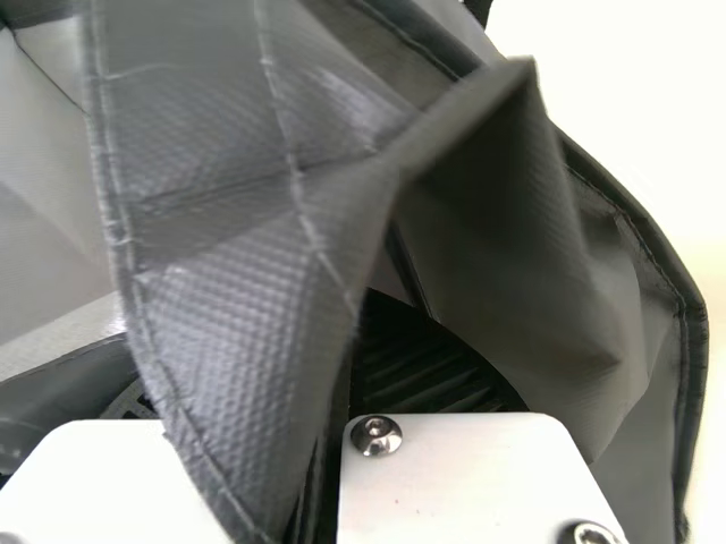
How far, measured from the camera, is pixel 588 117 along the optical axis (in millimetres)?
438

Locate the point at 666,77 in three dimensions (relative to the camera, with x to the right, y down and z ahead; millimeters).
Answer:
(237, -152, 345)

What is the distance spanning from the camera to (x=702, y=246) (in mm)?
338

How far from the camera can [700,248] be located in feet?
1.108

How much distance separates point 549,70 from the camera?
1.383ft

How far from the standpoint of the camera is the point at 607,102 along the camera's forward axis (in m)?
0.408

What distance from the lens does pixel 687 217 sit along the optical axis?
0.355 meters

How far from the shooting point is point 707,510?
26.1cm

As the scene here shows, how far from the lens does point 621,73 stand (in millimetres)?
371

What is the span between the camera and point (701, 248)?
33.7 centimetres

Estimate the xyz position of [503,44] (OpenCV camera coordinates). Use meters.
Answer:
(0.136, -0.222, 0.433)

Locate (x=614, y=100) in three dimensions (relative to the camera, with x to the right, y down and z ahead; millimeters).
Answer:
(227, -155, 400)
